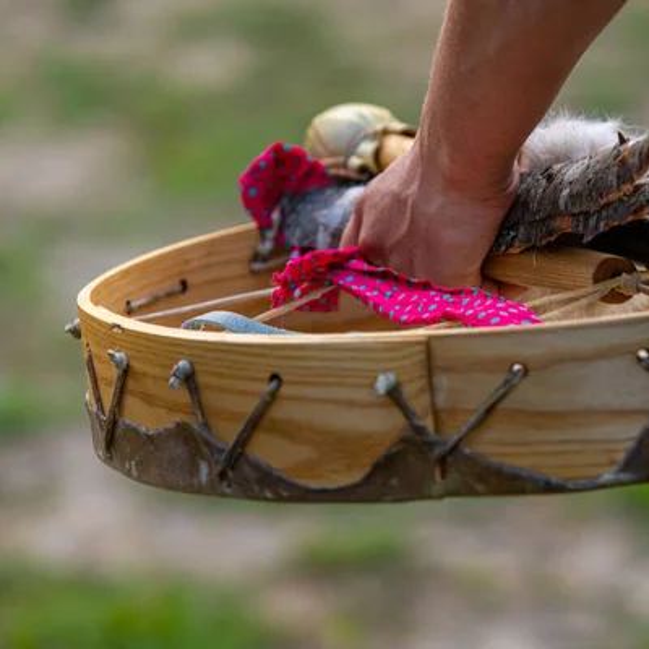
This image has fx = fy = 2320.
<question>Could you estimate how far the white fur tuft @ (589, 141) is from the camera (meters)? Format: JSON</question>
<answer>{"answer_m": 1.48}</answer>
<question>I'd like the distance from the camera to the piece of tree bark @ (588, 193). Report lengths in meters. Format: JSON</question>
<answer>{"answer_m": 1.41}</answer>
